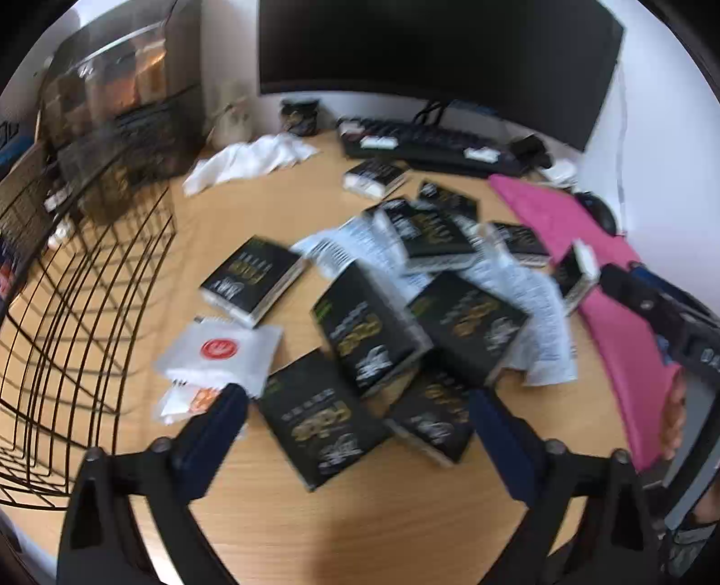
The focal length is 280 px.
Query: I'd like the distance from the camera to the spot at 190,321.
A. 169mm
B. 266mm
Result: A.
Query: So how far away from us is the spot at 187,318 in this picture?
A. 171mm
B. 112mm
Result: A.
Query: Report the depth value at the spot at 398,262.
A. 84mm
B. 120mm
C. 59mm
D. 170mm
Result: D.
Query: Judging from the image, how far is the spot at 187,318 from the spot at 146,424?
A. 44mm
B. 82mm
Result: B.
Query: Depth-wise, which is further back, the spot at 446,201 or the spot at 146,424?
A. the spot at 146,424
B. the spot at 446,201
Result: B.
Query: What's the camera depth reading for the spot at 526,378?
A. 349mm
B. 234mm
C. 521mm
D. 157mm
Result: D.
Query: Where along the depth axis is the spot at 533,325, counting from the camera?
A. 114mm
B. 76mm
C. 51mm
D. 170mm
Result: D.
